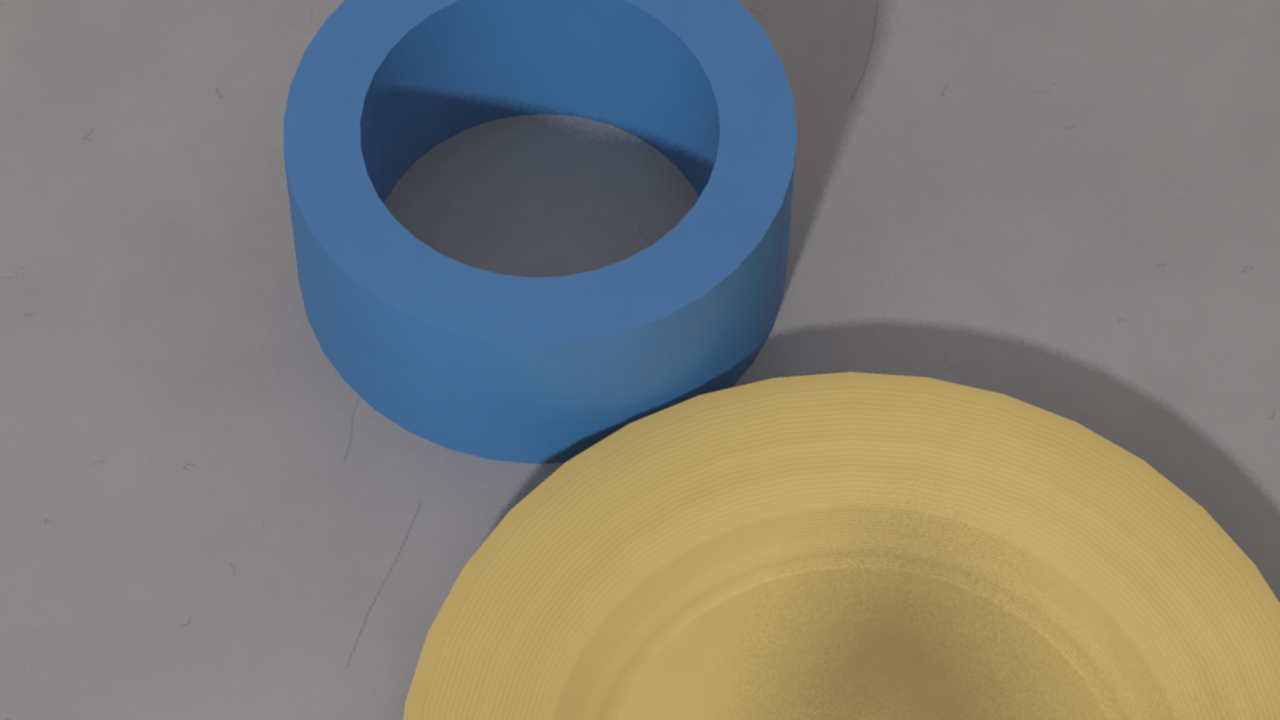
the spot at pixel <826, 671> z-depth (mm): 783
depth to the spot at pixel <828, 255> (mm): 842
distance camera to the spot at pixel <1011, 150> (mm): 858
